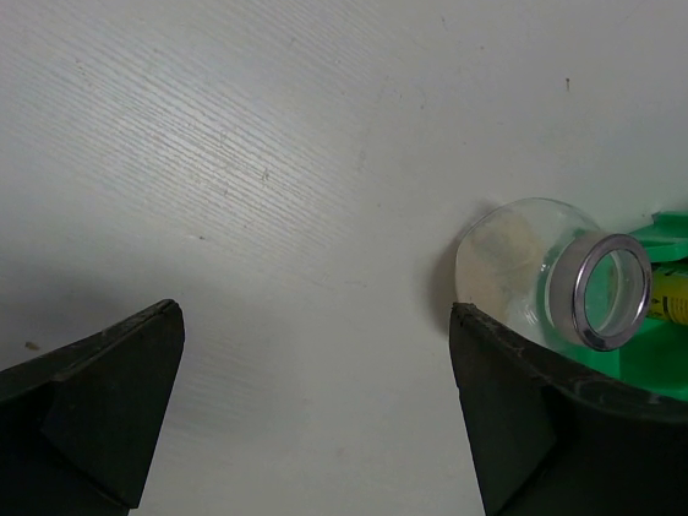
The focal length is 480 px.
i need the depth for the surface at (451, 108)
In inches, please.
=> Roughly 13.1 in.
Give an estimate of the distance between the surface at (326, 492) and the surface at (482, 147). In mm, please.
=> Roughly 265 mm.
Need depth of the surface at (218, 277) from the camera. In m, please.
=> Roughly 0.276 m.
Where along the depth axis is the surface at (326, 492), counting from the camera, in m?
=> Roughly 0.324 m.
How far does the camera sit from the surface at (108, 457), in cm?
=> Roughly 9.8 cm.
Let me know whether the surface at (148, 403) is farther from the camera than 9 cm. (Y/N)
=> Y.
